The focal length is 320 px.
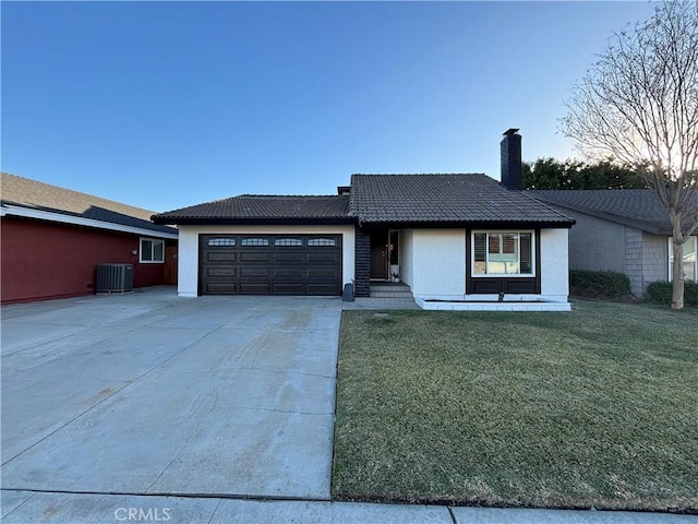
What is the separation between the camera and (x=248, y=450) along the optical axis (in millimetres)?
2713

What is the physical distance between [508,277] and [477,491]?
30.7ft

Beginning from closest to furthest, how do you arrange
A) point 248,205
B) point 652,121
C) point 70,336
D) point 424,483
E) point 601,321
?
point 424,483
point 70,336
point 601,321
point 652,121
point 248,205

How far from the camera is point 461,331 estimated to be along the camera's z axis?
6461 mm

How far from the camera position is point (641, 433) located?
2832mm

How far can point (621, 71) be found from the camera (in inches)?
381

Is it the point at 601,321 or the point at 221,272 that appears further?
the point at 221,272

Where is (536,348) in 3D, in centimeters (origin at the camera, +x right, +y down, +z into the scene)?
(309, 143, 536)

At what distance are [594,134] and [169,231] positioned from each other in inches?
723

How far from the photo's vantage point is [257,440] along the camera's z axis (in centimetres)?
286

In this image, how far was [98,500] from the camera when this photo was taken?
2.17 m

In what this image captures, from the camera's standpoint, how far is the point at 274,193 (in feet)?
52.0

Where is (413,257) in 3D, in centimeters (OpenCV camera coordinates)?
(206, -16, 1030)

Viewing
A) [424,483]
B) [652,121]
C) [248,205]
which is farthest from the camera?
[248,205]

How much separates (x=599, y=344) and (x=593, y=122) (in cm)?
848

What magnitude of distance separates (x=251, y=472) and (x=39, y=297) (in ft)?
40.3

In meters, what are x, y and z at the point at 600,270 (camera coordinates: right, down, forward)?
(9.86, 0.32, 12.72)

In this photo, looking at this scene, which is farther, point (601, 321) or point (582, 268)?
point (582, 268)

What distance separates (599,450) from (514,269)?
8647mm

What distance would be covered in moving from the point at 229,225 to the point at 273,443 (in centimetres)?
975

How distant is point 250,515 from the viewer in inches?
80.1

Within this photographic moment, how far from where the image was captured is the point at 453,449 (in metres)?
2.61

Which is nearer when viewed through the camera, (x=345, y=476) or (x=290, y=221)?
(x=345, y=476)
